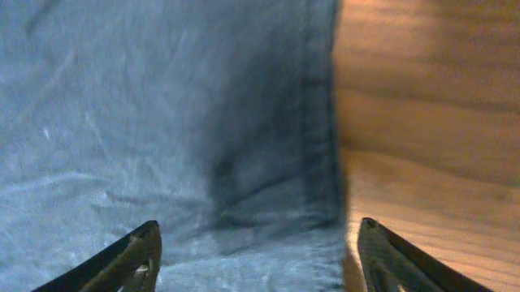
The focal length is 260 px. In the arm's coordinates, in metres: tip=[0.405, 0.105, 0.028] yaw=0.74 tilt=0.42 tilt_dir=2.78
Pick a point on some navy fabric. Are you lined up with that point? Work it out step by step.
Navy fabric: pixel (166, 118)
Where the gripper would land: (273, 209)
Error right in the image ≈ -0.058 m
Error up in the image ≈ 0.046 m
Image right, in the arm's axes = (cos(yaw), sin(yaw)) = (cos(0.74), sin(0.74)) = (0.738, 0.674)
Image up, in the arm's axes = (-sin(yaw), cos(yaw)) = (-0.674, 0.738)
Move = error right * image right + error up * image up = -0.058 * (0.738, 0.674) + 0.046 * (-0.674, 0.738) = (-0.074, -0.005) m
Target = tip + move = (0.405, 0.105) + (-0.074, -0.005) = (0.331, 0.100) m
Distance to move = sqrt((-0.074)^2 + (-0.005)^2) = 0.074 m
Lined up (within 0.02 m)? 0.074 >= 0.02, so no
